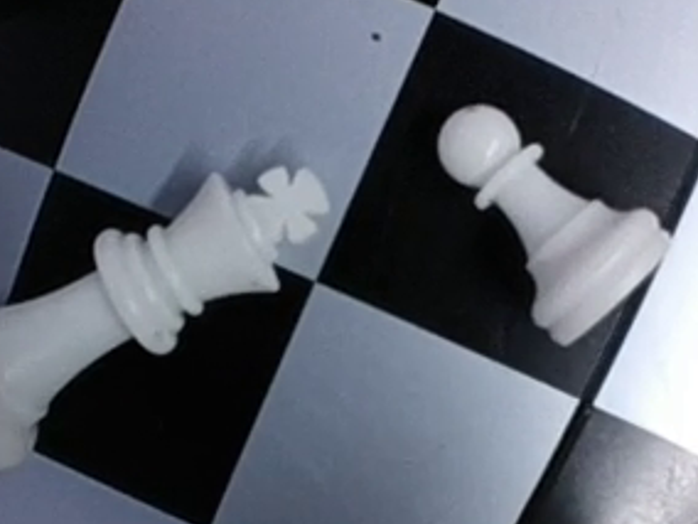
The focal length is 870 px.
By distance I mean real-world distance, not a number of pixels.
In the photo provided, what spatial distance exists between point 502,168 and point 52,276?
1.97 inches

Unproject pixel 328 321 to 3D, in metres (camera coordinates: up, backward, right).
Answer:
(-0.006, -0.093, -0.002)

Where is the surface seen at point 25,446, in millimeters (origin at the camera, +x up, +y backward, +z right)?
(-19, -85, -34)

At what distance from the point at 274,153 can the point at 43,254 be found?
28 mm

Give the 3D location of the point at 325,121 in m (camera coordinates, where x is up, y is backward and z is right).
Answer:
(0.015, -0.091, -0.002)

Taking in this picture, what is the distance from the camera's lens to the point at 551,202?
0.269 feet

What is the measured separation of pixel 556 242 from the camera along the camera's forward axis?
0.080m

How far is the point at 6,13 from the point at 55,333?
0.125ft

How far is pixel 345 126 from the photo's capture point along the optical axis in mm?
91

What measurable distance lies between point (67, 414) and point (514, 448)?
0.051 metres

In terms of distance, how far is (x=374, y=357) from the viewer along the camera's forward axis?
0.093 m

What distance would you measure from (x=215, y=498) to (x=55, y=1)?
2.32 inches

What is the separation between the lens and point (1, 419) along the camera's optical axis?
0.079 metres

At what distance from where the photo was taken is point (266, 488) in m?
0.095

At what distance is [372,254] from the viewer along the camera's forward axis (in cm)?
9.2

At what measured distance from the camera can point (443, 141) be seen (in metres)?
0.086

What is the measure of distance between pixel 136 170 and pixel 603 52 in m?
0.052

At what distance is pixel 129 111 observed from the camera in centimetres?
9.1
